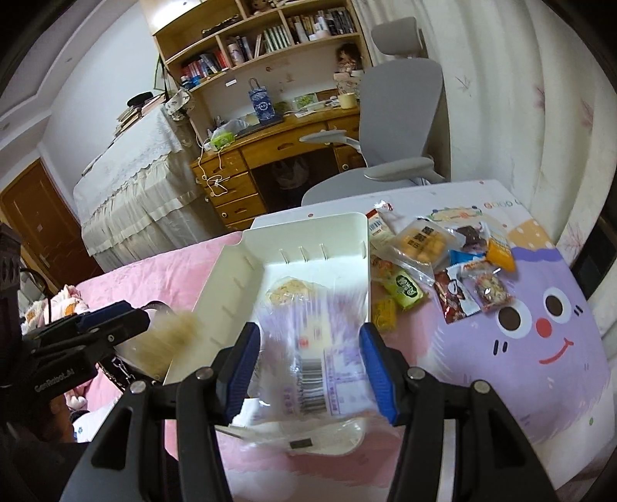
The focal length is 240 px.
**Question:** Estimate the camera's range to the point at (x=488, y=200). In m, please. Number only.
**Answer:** 0.399

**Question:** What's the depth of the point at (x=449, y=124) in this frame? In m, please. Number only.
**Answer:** 0.490

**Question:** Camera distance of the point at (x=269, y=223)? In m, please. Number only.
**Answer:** 0.576

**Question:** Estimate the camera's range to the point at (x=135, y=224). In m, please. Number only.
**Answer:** 1.385

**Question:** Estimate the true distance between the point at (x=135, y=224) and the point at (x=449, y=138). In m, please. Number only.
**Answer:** 1.919

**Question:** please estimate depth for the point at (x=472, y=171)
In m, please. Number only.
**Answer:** 0.515

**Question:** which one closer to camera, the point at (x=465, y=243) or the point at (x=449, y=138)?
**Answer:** point at (x=465, y=243)

